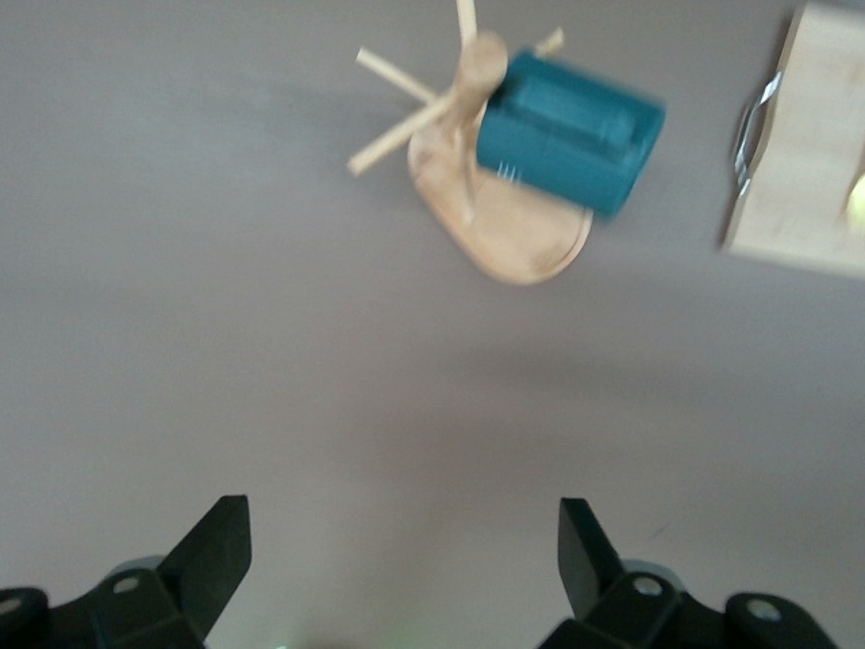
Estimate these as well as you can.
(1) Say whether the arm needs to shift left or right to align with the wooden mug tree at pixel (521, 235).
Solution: right
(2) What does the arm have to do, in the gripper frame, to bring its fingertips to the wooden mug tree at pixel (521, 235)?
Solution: 3.9 inches to the right, then 5.0 inches up, then 16.0 inches forward.
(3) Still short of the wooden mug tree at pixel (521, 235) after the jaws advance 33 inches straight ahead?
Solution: No.
